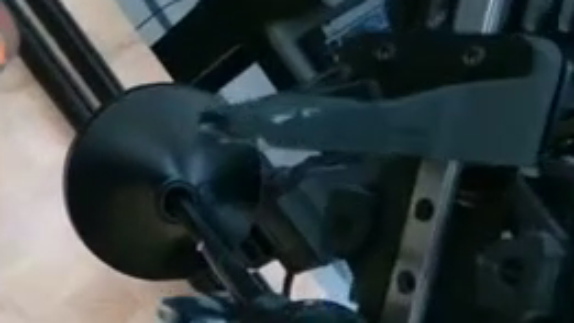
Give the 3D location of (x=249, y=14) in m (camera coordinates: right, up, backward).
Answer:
(-0.050, 0.181, -0.912)

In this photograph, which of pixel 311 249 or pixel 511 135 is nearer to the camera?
pixel 511 135

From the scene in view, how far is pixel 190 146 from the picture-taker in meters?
0.154

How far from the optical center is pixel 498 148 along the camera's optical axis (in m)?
0.169

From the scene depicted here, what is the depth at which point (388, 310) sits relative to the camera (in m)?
0.199

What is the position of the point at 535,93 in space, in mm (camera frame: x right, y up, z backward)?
(54, 14, -170)

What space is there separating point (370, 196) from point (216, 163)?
0.067m

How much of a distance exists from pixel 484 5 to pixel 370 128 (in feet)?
0.206

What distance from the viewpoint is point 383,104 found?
15.7 cm

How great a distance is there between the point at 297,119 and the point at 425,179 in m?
0.063

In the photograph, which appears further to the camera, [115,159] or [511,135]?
[511,135]

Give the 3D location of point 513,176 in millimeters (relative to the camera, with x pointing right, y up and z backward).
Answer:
(56, -5, -191)

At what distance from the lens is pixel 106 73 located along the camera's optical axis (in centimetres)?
66.2

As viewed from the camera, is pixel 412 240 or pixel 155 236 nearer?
pixel 155 236

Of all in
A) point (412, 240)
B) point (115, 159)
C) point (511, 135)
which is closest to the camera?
point (115, 159)

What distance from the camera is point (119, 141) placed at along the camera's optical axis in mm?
149

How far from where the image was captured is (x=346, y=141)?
5.93 inches

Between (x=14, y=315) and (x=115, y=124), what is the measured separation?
0.378 meters

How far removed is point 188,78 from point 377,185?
2.558 ft

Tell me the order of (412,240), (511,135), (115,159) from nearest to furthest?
(115,159), (511,135), (412,240)

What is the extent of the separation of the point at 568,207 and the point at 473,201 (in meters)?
0.023

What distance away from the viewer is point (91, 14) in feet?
2.335

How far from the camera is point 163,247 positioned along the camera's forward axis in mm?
152
